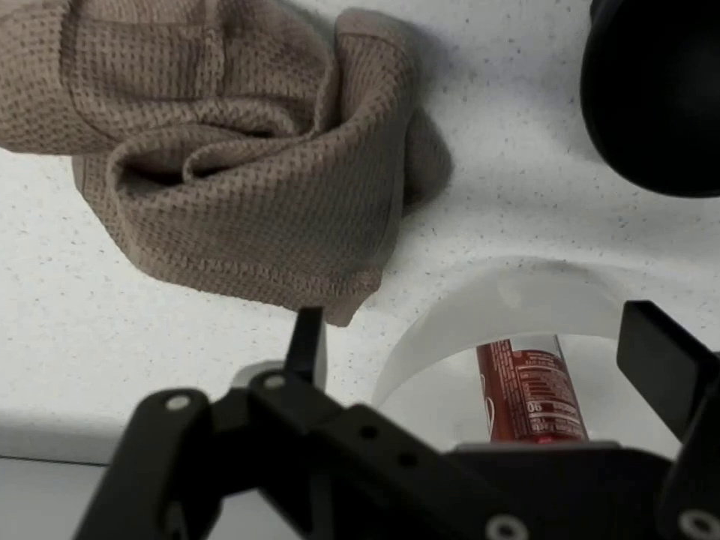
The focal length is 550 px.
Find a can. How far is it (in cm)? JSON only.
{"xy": [532, 394], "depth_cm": 32.5}
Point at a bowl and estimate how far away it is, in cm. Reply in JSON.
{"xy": [522, 301], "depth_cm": 30.2}
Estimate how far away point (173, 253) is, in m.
0.269
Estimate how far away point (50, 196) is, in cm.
32.6
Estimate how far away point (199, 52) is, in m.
0.258
